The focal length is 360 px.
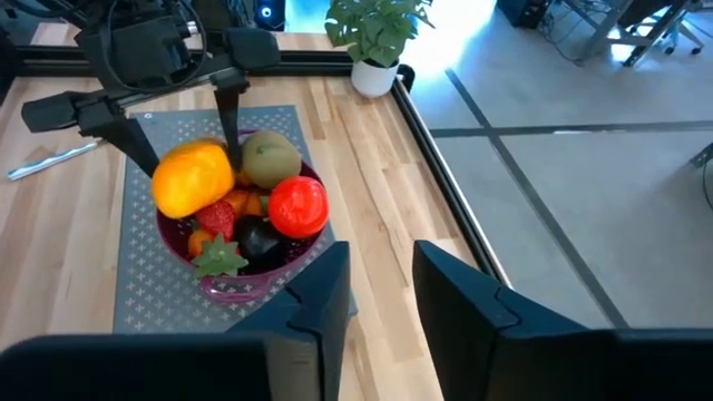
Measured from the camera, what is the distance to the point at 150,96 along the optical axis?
28.5 centimetres

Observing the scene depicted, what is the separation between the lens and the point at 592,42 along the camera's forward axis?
3.081m

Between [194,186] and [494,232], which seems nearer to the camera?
[194,186]

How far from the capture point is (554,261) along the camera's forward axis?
1756mm

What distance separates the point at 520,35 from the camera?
10.933 ft

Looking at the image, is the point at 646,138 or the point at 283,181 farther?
the point at 646,138

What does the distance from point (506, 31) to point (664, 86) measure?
145.7cm

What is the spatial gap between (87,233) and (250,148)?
0.340 m

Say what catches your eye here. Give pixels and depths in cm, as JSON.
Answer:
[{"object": "red ball", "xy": [298, 206], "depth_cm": 30.4}, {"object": "strawberry", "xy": [217, 217], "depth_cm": 30.6}, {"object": "purple bowl", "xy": [240, 284], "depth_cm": 29.2}]

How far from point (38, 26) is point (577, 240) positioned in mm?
2213

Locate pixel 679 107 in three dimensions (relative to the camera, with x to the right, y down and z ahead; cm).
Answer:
(268.7, -74.9, 297.4)

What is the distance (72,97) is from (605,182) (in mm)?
2622

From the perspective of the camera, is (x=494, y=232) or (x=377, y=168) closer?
(x=377, y=168)

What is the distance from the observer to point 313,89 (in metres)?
0.794

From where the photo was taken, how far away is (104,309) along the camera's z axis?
439 millimetres

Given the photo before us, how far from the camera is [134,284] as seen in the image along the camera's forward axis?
0.337 meters

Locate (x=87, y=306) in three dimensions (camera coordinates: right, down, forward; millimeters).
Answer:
(-325, 133, 437)

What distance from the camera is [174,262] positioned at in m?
0.357
